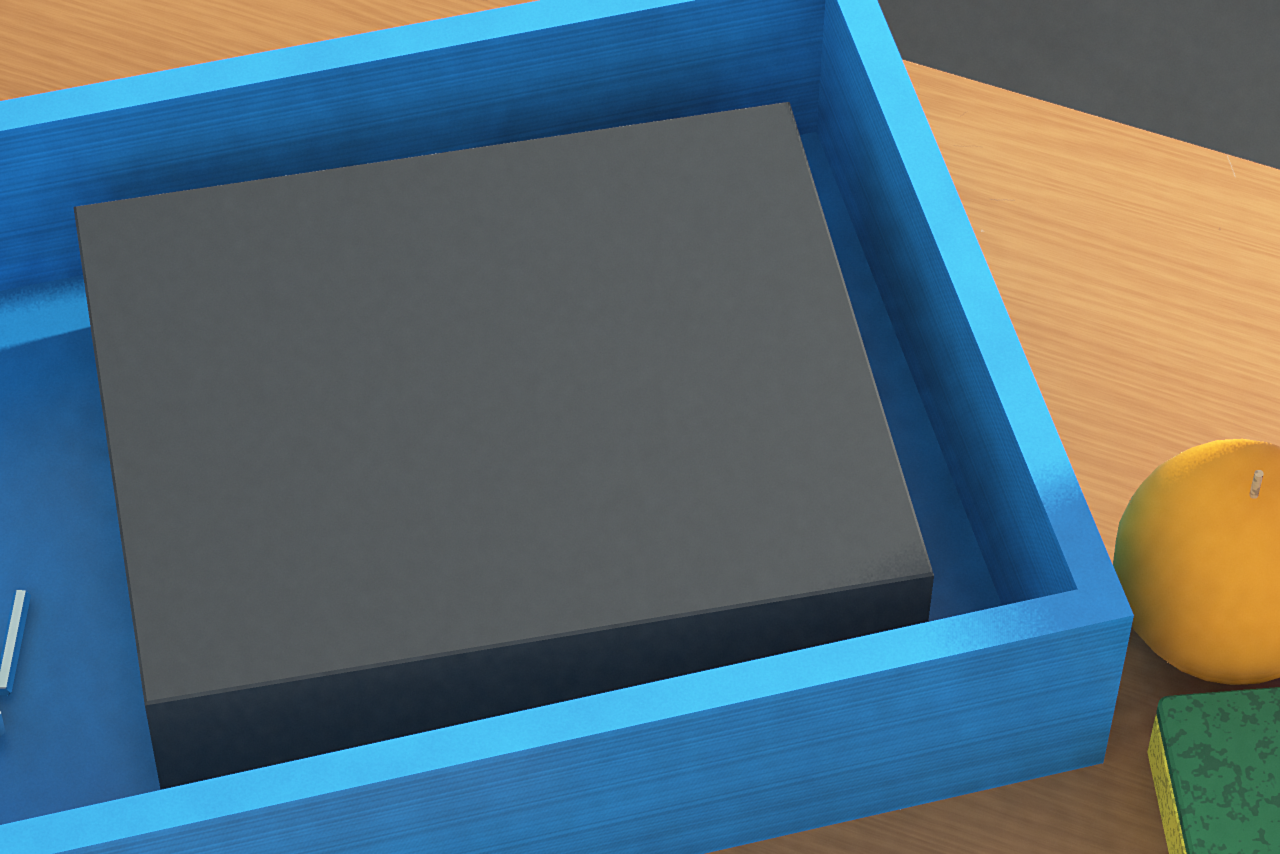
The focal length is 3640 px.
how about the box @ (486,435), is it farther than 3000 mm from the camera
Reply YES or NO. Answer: NO
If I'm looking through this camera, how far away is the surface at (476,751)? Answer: I'd estimate 951 mm.
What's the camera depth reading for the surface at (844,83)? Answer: Somewhere near 1127 mm.
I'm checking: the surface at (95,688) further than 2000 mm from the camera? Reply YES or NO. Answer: NO
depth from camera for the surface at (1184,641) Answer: 1020 mm.
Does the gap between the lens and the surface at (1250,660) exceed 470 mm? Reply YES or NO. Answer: YES
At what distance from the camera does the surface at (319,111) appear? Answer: 1109 mm or so.
